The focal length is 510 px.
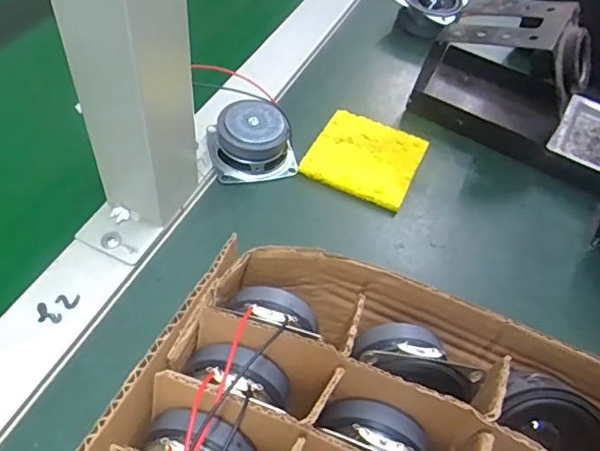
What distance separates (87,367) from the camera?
0.762ft

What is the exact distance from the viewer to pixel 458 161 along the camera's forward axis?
0.35 metres

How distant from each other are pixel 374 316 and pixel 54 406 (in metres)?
0.15

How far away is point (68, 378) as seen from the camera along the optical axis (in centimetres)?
22.8

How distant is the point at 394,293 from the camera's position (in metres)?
0.23

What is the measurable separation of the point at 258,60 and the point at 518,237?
22.5cm

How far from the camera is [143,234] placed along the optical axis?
0.916ft

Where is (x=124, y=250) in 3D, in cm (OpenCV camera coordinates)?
(-9.6, 1.3, 27.3)

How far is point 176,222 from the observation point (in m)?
0.29

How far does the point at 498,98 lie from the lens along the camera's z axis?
391 mm

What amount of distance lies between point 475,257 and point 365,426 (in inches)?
5.63

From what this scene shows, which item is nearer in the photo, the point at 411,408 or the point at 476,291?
the point at 411,408

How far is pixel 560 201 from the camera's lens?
336mm

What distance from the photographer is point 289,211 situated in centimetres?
30.6

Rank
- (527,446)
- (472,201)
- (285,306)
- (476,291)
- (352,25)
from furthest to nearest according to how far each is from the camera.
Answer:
(352,25), (472,201), (476,291), (285,306), (527,446)

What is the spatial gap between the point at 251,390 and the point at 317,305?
6.8 centimetres

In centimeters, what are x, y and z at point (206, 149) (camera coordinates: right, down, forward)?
(-6.0, -4.9, 32.4)

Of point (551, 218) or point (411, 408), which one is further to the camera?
point (551, 218)

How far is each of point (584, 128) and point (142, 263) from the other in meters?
0.30

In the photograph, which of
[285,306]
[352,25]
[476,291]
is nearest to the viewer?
[285,306]

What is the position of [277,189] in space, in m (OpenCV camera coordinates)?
(-0.014, -0.022, 0.312)

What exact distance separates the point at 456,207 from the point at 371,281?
0.11 meters

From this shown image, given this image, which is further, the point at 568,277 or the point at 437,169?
the point at 437,169
